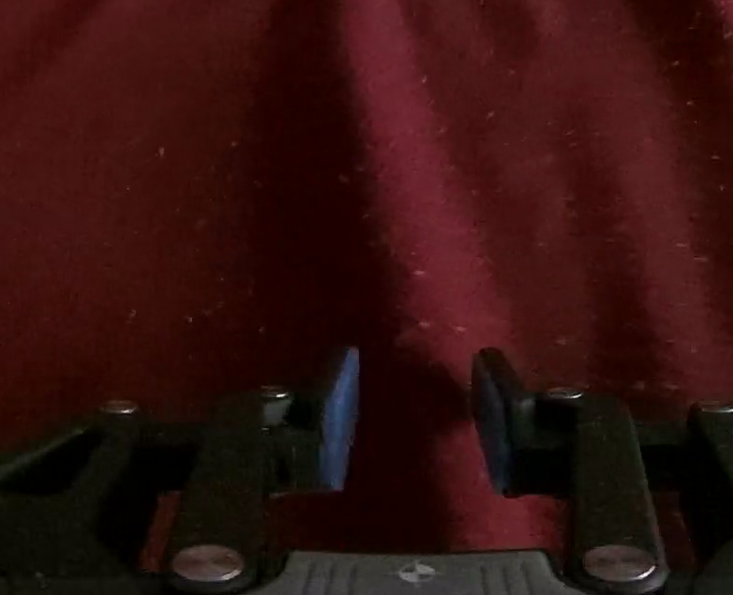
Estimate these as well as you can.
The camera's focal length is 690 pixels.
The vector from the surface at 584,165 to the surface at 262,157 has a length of 4.0 in.
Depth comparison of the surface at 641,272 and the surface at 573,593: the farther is the surface at 641,272.
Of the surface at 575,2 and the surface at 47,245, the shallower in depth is the surface at 47,245.
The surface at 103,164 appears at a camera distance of 9.0 in.
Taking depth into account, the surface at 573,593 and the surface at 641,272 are 5.4 in apart.
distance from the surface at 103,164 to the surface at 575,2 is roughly 7.6 in
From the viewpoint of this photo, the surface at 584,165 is 7.9 in away.
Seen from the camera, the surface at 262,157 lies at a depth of 8.6 in.
